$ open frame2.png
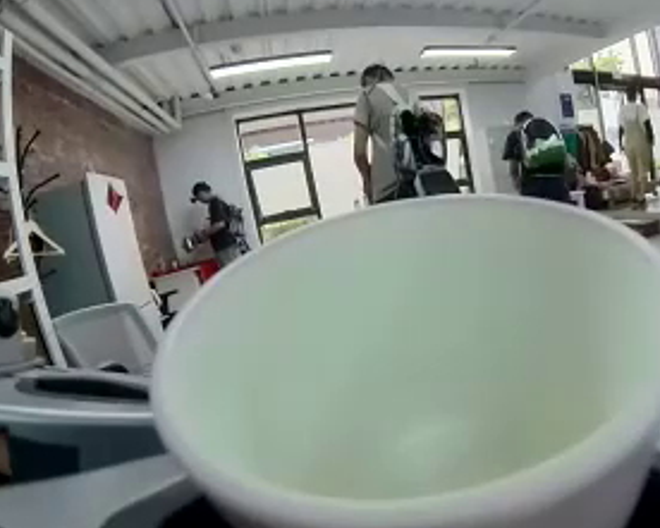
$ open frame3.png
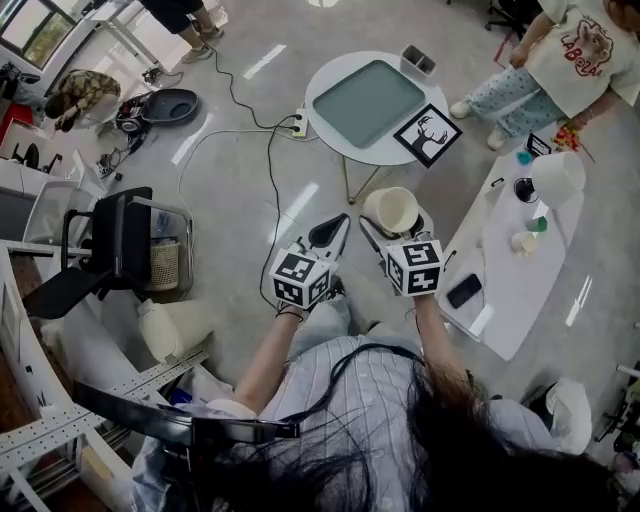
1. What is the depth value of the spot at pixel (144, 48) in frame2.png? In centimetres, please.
Approximately 290 cm.
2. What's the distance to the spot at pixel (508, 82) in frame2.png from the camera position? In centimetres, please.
Approximately 461 cm.
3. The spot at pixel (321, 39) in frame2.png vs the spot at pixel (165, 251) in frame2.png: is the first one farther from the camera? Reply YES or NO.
NO.
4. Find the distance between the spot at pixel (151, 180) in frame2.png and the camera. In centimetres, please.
Approximately 446 cm.
